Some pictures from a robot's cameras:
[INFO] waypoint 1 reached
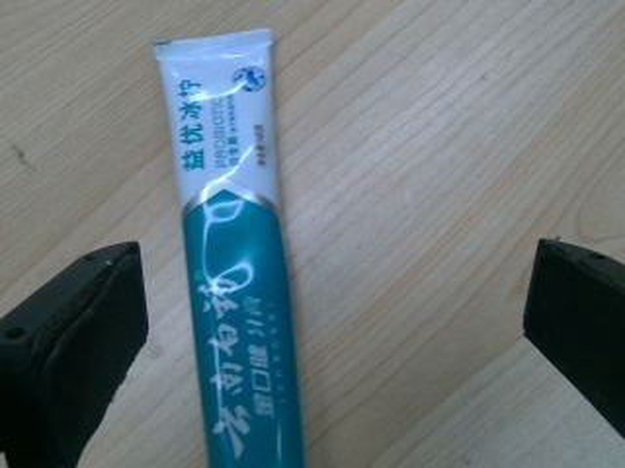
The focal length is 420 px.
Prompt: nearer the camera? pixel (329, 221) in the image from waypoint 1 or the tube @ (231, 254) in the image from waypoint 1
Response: The nearer one is the tube @ (231, 254) in the image from waypoint 1.

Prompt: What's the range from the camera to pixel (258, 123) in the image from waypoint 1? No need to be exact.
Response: 150 millimetres or so.

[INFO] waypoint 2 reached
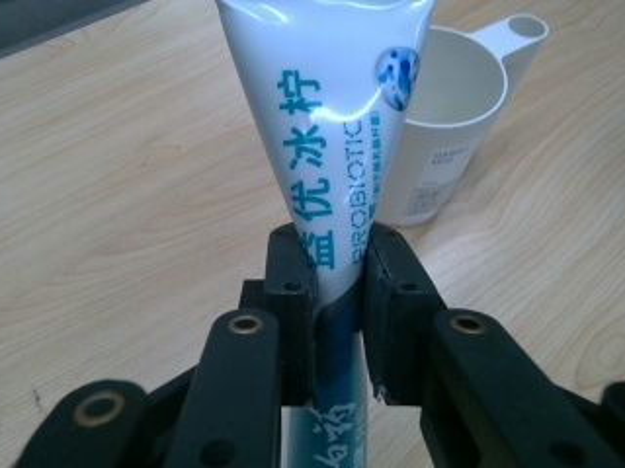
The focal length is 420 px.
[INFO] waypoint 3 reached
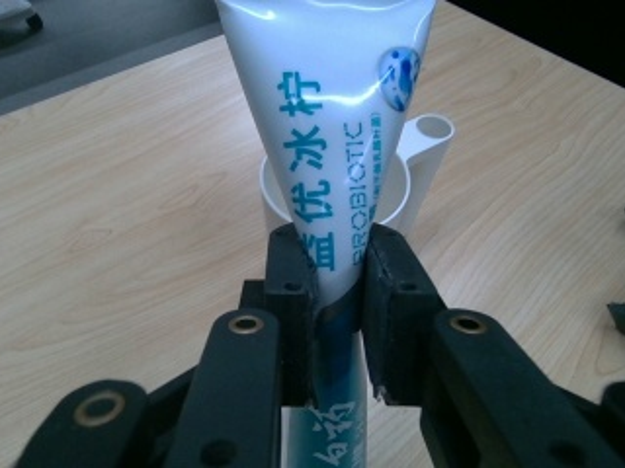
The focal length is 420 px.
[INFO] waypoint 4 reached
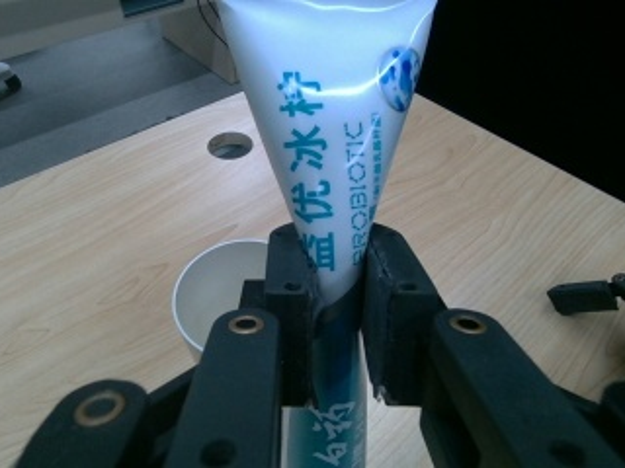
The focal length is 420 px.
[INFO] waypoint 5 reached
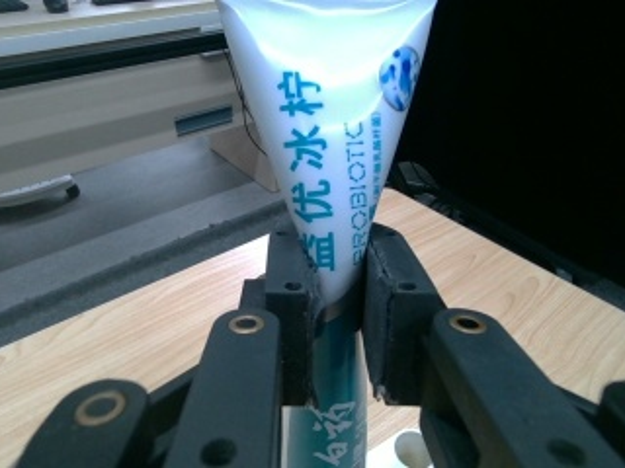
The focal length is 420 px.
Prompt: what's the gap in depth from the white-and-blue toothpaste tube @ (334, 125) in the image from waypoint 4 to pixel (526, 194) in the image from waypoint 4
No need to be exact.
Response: Approximately 356 millimetres.

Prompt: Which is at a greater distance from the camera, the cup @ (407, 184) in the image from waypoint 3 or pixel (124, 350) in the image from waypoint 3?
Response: Pixel (124, 350) in the image from waypoint 3.

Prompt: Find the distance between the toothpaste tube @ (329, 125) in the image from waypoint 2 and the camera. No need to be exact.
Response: That's 78 millimetres.

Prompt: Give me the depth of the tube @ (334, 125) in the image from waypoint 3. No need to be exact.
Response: The tube @ (334, 125) in the image from waypoint 3 sits about 78 millimetres away.

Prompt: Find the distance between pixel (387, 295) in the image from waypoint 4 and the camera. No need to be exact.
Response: Maybe 78 millimetres.

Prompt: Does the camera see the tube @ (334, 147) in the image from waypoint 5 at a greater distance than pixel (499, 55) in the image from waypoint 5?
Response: No

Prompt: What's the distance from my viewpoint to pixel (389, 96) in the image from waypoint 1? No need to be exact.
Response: Its depth is about 164 millimetres.

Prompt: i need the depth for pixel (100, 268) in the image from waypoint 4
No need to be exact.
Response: 340 millimetres or so.

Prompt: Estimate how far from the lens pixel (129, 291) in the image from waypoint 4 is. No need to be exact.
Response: It's about 327 millimetres away.

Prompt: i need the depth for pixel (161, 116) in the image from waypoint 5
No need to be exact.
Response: Close to 1348 millimetres.

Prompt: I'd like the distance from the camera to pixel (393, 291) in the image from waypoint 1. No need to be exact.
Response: Pixel (393, 291) in the image from waypoint 1 sits about 152 millimetres away.

